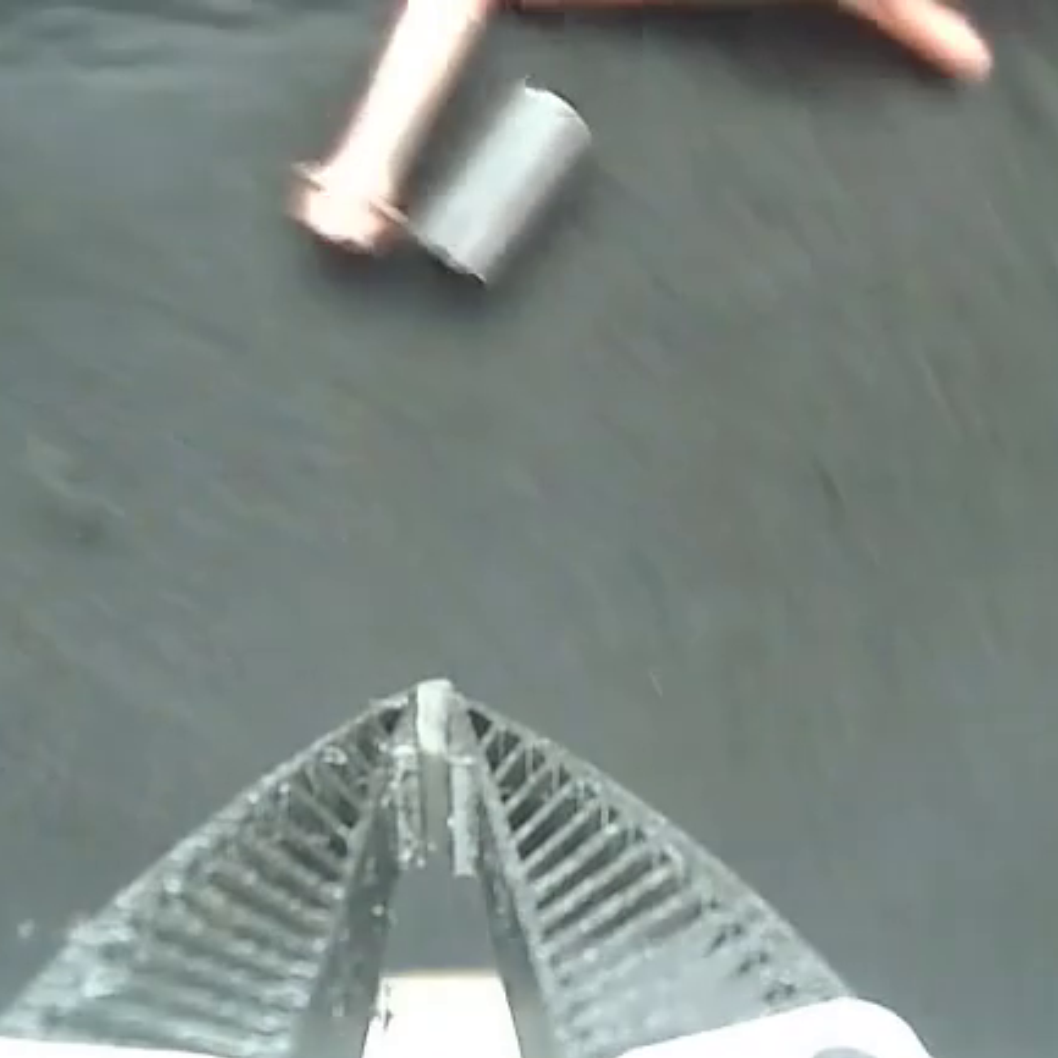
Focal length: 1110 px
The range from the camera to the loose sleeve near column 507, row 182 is 8 inches.
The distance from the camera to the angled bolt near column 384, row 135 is 8 inches.
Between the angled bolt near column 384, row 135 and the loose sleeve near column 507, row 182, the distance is 1 inch.
